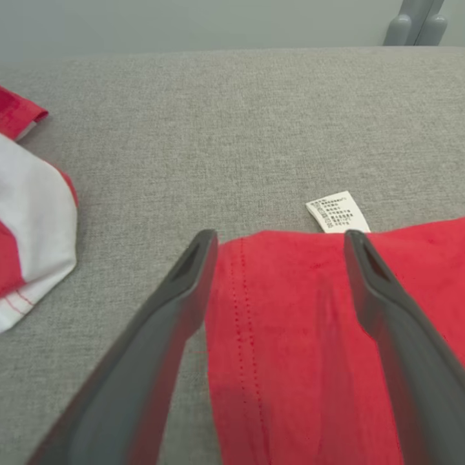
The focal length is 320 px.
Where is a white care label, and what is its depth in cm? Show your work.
Location: (338, 212)
Opposite edges: (317, 223), (360, 209)
Size in pixels = √((360 − 317)² + (223 − 209)²) = 45 px
Physical size ≈ 2.5 cm
Depth = focal length × physical size / size in pixels = 320 × 2.5 / 45 = 17.8 cm
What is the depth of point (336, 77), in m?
0.234
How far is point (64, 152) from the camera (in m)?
0.186
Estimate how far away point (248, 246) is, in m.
0.151
